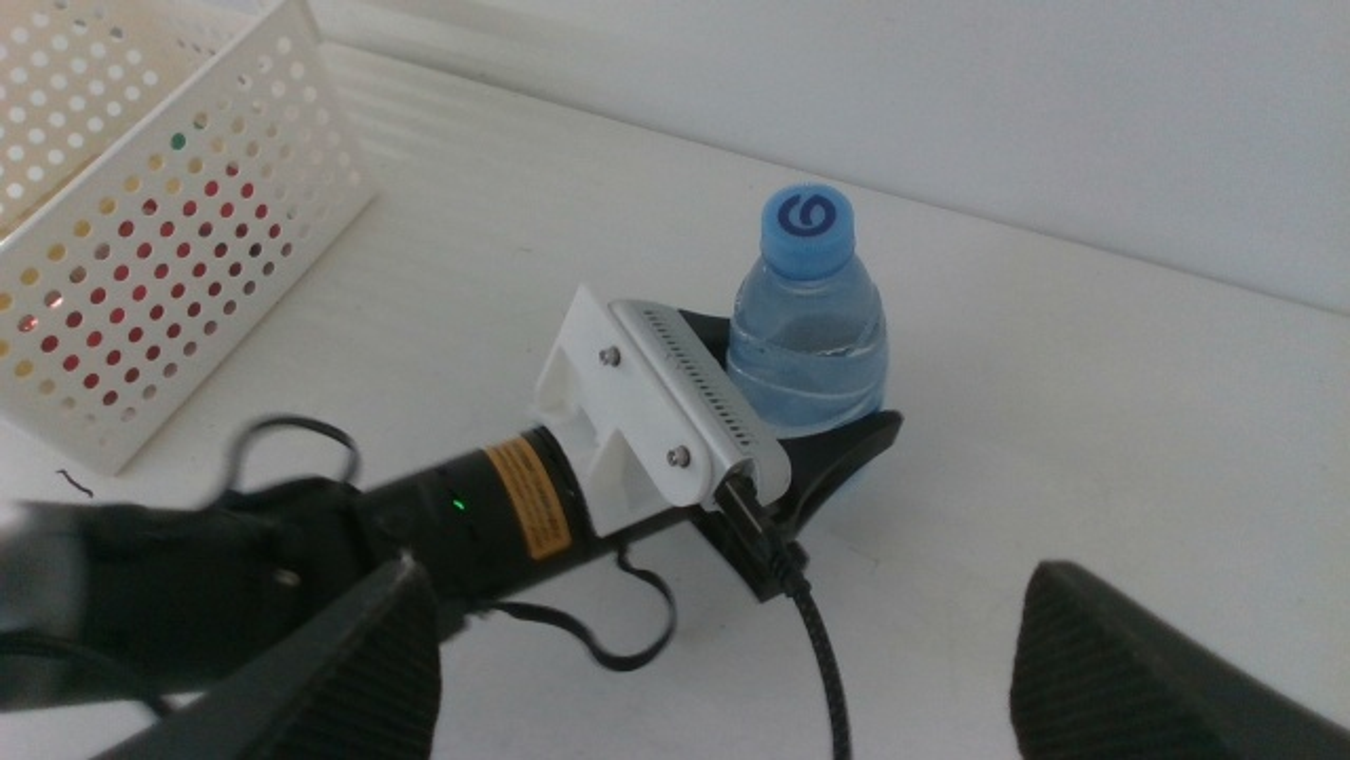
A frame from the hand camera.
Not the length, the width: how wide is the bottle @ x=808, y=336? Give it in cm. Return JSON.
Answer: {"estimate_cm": 5.5}
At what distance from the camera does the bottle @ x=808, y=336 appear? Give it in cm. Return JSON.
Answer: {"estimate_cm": 34.3}
